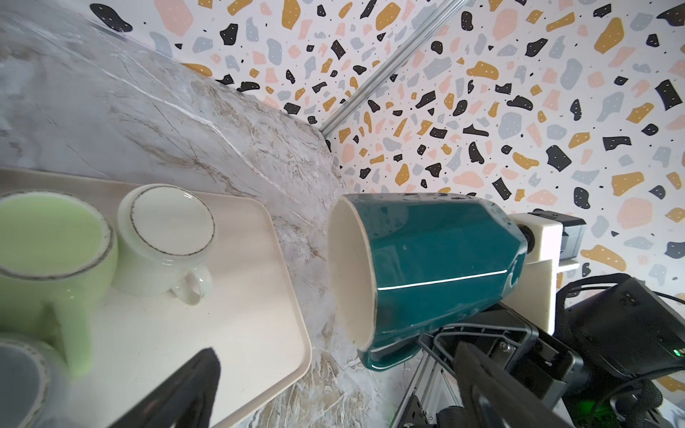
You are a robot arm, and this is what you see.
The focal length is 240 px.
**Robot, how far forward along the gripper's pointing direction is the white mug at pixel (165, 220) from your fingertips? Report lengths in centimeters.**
Still 13.3 centimeters.

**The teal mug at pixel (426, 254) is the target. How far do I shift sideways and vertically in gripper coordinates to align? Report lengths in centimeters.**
The sideways and vertical offset from the gripper's axis to the teal mug at pixel (426, 254) is 4.1 centimeters right and 2.5 centimeters up.

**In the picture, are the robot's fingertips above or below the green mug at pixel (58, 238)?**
The robot's fingertips appear below the green mug at pixel (58, 238) in the picture.

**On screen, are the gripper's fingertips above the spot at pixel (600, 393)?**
Yes.

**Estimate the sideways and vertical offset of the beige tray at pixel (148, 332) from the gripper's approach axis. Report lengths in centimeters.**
The gripper should go 18.7 centimeters left and 10.9 centimeters down.

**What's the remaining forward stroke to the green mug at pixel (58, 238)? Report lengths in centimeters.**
Approx. 6.3 centimeters.

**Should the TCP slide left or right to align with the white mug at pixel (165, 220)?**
It's left for the white mug at pixel (165, 220).

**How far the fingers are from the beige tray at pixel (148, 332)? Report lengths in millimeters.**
Looks like 240 millimeters.

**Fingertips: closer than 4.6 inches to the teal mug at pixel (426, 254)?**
yes

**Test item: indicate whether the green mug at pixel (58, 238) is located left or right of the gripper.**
Looks like left.

